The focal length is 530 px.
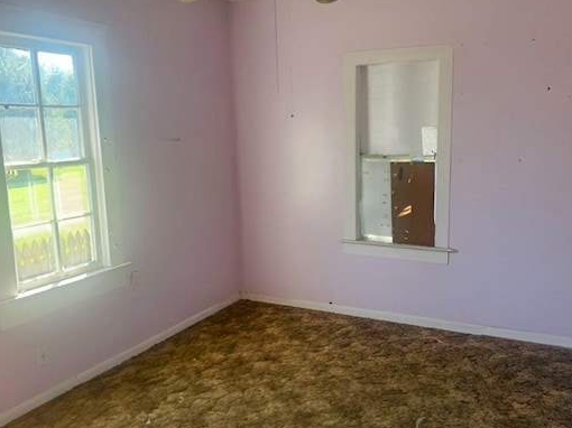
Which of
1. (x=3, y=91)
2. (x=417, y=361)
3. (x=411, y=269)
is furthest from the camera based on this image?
(x=411, y=269)

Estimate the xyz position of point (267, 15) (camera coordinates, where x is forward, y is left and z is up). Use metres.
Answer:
(4.23, 0.15, 1.59)

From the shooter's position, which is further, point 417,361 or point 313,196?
point 313,196

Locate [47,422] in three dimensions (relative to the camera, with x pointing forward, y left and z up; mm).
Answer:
(2767, 1246, -1095)

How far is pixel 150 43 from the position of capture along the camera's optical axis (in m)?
3.60

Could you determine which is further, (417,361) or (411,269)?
(411,269)

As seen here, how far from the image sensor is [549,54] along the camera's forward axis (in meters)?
3.36

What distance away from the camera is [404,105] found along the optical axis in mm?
3904

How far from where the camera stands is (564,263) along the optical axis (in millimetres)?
3481

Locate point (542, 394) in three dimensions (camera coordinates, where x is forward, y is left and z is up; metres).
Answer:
(2.94, -1.44, -1.02)

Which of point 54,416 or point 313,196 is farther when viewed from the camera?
point 313,196

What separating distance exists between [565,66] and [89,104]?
2984 millimetres

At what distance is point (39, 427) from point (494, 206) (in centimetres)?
309

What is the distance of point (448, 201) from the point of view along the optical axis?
3.79 m

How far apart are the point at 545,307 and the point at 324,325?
5.13ft

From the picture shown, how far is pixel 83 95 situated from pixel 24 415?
72.6 inches

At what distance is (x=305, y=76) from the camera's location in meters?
4.17

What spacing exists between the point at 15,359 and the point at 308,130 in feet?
8.48

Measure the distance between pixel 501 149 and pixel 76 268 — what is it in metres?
2.87

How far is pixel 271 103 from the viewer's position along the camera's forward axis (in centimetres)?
434

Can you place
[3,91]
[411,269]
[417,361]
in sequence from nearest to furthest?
[3,91] < [417,361] < [411,269]

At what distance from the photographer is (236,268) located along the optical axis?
4658 mm

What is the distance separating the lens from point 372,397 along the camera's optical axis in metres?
2.95
